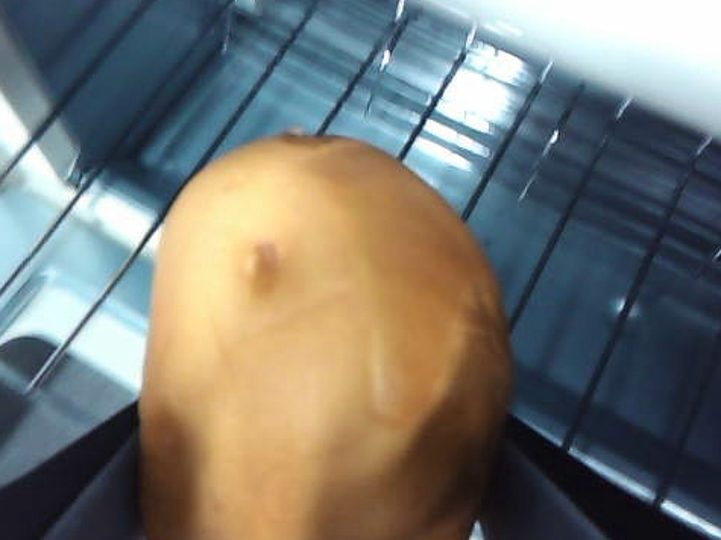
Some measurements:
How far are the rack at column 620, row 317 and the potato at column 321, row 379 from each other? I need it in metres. Estimated: 0.198 metres.
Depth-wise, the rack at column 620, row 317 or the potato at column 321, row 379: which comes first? Should be the potato.
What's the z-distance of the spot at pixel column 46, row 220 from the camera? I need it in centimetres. Its depth is about 24.7 centimetres.
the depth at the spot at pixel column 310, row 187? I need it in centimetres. Looks like 9.2 centimetres.
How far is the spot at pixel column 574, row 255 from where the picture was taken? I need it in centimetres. 26.5 centimetres or so.
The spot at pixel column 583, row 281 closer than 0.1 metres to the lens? No
